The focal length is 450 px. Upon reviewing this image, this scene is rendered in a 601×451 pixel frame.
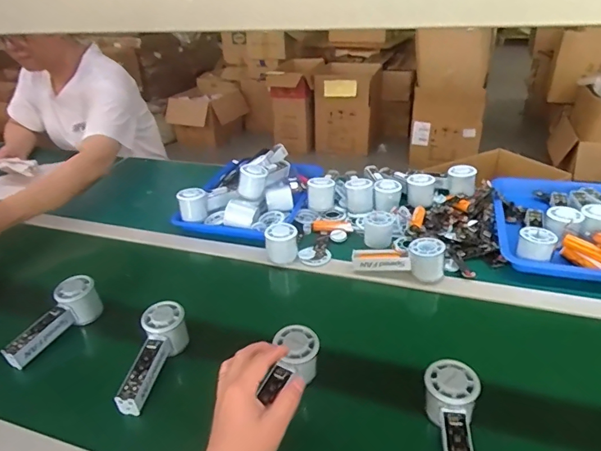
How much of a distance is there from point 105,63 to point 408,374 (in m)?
0.947

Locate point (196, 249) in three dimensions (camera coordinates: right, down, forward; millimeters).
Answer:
(-204, 46, 876)

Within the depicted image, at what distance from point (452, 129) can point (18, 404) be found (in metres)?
2.529

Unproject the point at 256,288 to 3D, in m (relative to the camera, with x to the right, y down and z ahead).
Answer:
(-0.084, 0.120, 0.854)

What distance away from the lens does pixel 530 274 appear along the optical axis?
0.732 metres

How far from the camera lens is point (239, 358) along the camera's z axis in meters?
0.459

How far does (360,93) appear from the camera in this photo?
2735 millimetres

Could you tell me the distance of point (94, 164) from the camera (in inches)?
39.04

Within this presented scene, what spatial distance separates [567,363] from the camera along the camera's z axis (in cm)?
68.1

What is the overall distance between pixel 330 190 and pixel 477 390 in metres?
0.499

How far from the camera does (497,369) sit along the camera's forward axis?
72.2 cm

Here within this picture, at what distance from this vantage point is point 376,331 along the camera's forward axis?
814 mm

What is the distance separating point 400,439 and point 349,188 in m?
0.492

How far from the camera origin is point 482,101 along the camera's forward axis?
254.6 centimetres

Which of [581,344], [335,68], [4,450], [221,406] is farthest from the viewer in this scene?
[335,68]

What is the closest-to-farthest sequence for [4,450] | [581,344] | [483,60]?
1. [4,450]
2. [581,344]
3. [483,60]

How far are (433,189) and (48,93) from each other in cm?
92.9

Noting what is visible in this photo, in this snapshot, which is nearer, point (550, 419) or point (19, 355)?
point (550, 419)

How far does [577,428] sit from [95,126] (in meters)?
1.081

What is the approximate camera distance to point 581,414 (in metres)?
0.501

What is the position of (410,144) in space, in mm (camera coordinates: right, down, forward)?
(672, -498, 2760)

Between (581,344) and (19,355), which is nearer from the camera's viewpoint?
(19,355)

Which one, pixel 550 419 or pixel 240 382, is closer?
pixel 240 382
